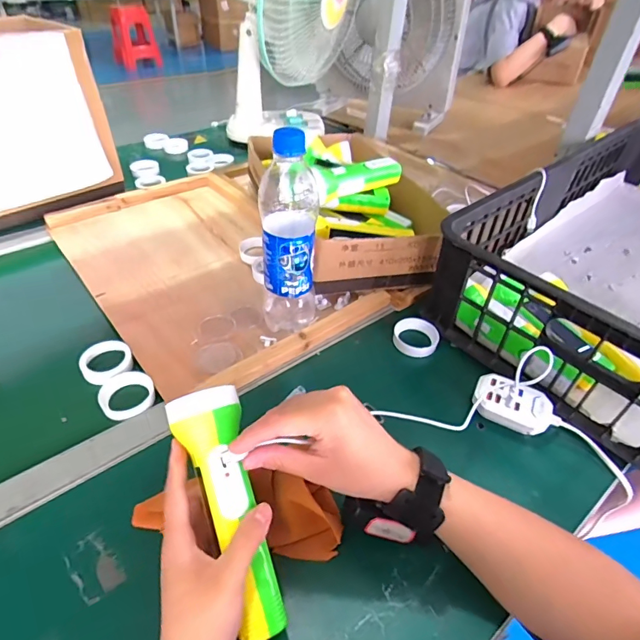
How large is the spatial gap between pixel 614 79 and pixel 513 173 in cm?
41.9

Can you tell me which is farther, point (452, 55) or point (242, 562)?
point (452, 55)

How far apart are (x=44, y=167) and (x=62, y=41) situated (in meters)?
0.184

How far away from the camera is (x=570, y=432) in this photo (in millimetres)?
446

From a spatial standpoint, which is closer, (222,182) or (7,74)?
(7,74)

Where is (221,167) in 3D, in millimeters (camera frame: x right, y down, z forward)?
(-203, -314, 891)

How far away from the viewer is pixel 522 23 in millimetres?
1486

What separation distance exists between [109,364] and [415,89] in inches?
39.29

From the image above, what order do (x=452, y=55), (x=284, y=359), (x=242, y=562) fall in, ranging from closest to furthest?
(x=242, y=562) → (x=284, y=359) → (x=452, y=55)

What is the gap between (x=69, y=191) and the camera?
28.23 inches

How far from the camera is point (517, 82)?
1534mm

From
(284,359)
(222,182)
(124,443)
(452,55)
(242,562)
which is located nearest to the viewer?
(242,562)

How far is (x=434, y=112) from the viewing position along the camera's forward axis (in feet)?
3.692

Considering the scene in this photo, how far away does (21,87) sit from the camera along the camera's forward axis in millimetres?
625

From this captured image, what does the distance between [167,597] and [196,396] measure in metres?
0.128

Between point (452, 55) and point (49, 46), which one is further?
point (452, 55)

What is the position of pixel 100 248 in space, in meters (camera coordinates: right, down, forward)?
(-0.337, -0.110, 0.665)

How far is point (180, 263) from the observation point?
64.3 cm

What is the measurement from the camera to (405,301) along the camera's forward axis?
586 millimetres

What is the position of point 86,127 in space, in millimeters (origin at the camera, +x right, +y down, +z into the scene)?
(-372, -306, 689)

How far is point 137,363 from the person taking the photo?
0.497 metres

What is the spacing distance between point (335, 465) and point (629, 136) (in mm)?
819

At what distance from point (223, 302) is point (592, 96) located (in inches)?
25.33
